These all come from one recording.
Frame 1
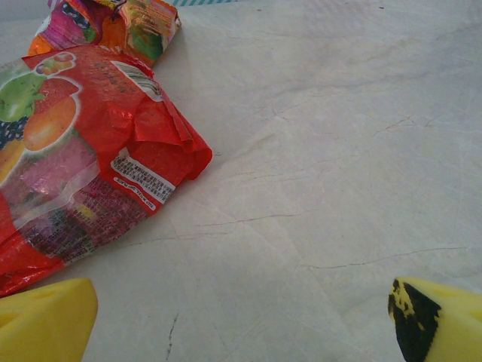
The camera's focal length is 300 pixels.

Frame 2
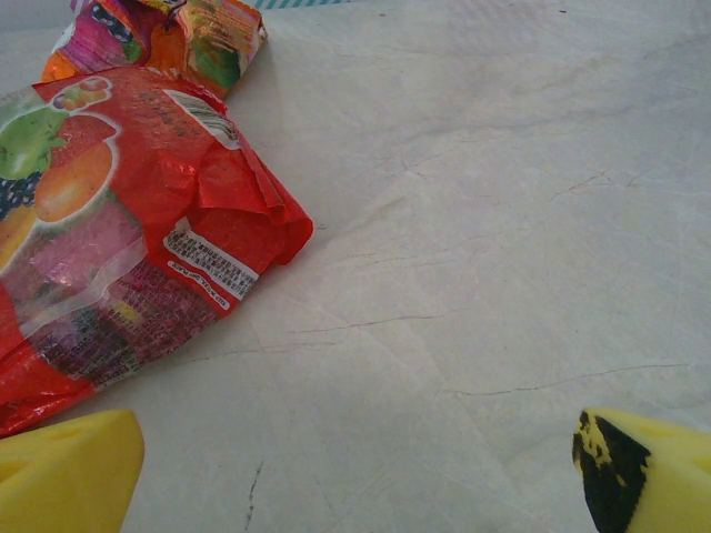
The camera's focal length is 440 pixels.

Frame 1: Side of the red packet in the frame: left.
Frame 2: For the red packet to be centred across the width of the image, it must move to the right.
